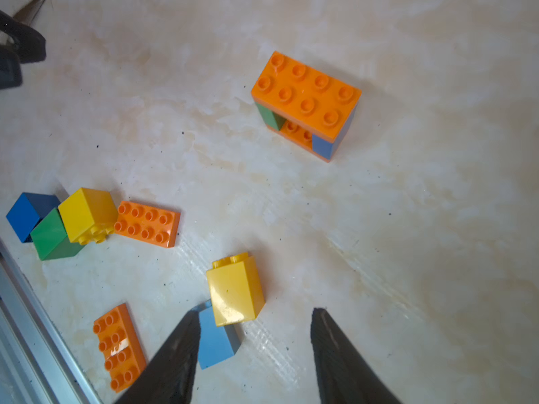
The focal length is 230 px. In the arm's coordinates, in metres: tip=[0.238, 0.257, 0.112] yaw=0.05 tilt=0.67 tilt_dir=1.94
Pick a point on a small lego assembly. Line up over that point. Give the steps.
Small lego assembly: at (232, 276)
Spot straight below the gripper: (282, 279)
Error right in the image: about -0.034 m
Error up in the image: about 0.005 m
Image right, in the arm's axes = (cos(yaw), sin(yaw)) = (cos(0.05), sin(0.05)) = (0.999, 0.050)
Image up, in the arm's axes = (-sin(yaw), cos(yaw)) = (-0.050, 0.999)
Move = error right * image right + error up * image up = -0.034 * (0.999, 0.050) + 0.005 * (-0.050, 0.999) = (-0.034, 0.003) m
Goal = tip + move = (0.238, 0.257) + (-0.034, 0.003) = (0.204, 0.260) m
Distance to move = sqrt((-0.034)^2 + 0.003^2) = 0.034 m
Lined up before moving (within 0.02 m)? 0.034 >= 0.02, so no
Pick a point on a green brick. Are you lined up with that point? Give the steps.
Green brick: at (53, 244)
Spot straight below the gripper: (282, 279)
Error right in the image: about -0.217 m
Error up in the image: about 0.024 m
Image right, in the arm's axes = (cos(yaw), sin(yaw)) = (cos(0.05), sin(0.05)) = (0.999, 0.050)
Image up, in the arm's axes = (-sin(yaw), cos(yaw)) = (-0.050, 0.999)
Move = error right * image right + error up * image up = -0.217 * (0.999, 0.050) + 0.024 * (-0.050, 0.999) = (-0.218, 0.013) m
Goal = tip + move = (0.238, 0.257) + (-0.218, 0.013) = (0.020, 0.270) m
Distance to move = sqrt((-0.218)^2 + 0.013^2) = 0.218 m
Lined up (within 0.02 m)? 0.218 >= 0.02, so no
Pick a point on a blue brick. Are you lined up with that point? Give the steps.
Blue brick: at (32, 206)
Spot straight below the gripper: (282, 279)
Error right in the image: about -0.252 m
Error up in the image: about 0.059 m
Image right, in the arm's axes = (cos(yaw), sin(yaw)) = (cos(0.05), sin(0.05)) = (0.999, 0.050)
Image up, in the arm's axes = (-sin(yaw), cos(yaw)) = (-0.050, 0.999)
Move = error right * image right + error up * image up = -0.252 * (0.999, 0.050) + 0.059 * (-0.050, 0.999) = (-0.255, 0.046) m
Goal = tip + move = (0.238, 0.257) + (-0.255, 0.046) = (-0.017, 0.303) m
Distance to move = sqrt((-0.255)^2 + 0.046^2) = 0.259 m
Lined up (within 0.02 m)? 0.259 >= 0.02, so no
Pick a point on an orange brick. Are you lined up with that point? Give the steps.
Orange brick: at (120, 347)
Spot straight below the gripper: (282, 279)
Error right in the image: about -0.151 m
Error up in the image: about -0.064 m
Image right, in the arm's axes = (cos(yaw), sin(yaw)) = (cos(0.05), sin(0.05)) = (0.999, 0.050)
Image up, in the arm's axes = (-sin(yaw), cos(yaw)) = (-0.050, 0.999)
Move = error right * image right + error up * image up = -0.151 * (0.999, 0.050) + (-0.064) * (-0.050, 0.999) = (-0.148, -0.071) m
Goal = tip + move = (0.238, 0.257) + (-0.148, -0.071) = (0.090, 0.186) m
Distance to move = sqrt((-0.148)^2 + (-0.071)^2) = 0.164 m
Lined up (within 0.02 m)? 0.164 >= 0.02, so no
